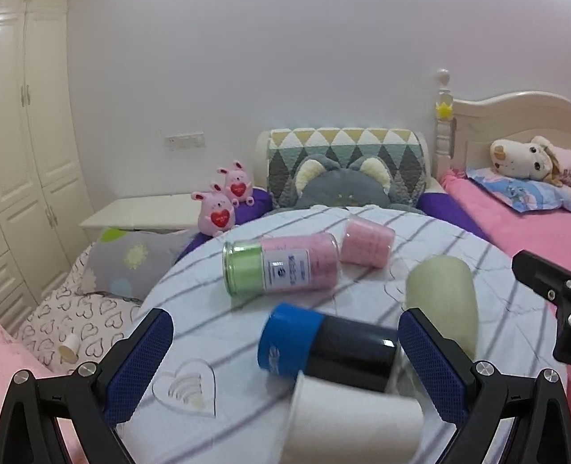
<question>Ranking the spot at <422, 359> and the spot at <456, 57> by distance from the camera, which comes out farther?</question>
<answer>The spot at <456, 57></answer>
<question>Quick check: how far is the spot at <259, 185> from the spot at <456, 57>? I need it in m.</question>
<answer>Roughly 1.108 m</answer>
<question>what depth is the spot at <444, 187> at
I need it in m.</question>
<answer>Roughly 1.055 m</answer>
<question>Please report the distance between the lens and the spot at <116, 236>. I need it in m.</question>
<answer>Roughly 1.083 m</answer>
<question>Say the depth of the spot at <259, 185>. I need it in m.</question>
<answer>Roughly 1.145 m</answer>
